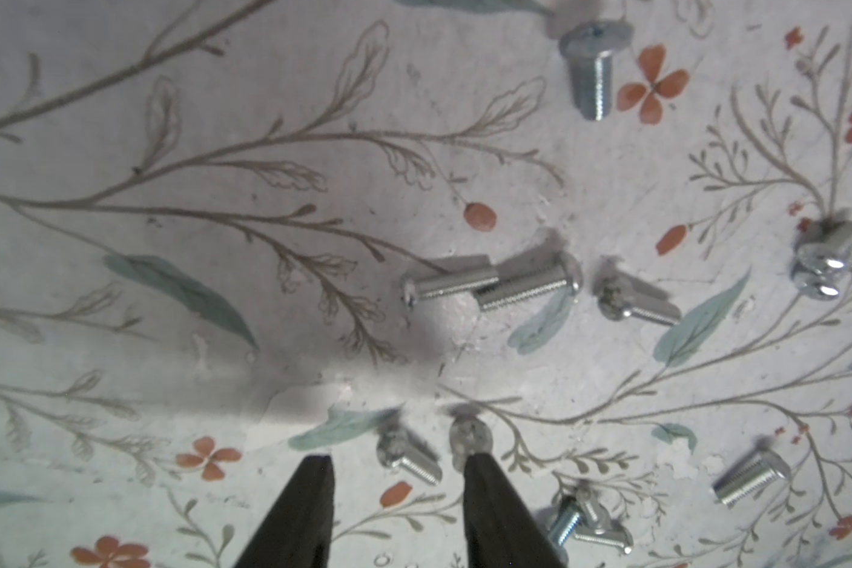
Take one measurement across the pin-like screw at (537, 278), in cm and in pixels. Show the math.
Physical size ≈ 2.3 cm
Edge pixels: (488, 287), (581, 271)
Size in pixels = √((581 − 488)² + (287 − 271)²) = 94 px
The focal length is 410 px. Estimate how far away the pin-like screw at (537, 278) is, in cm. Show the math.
Depth = focal length × physical size / size in pixels = 410 × 2.3 / 94 = 10.0 cm
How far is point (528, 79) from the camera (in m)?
0.08
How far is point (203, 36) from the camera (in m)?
0.07
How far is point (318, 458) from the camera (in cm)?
9.9
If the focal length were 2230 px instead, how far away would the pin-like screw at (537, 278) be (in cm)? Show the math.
Depth = focal length × physical size / size in pixels = 2230 × 2.3 / 94 = 54.6 cm
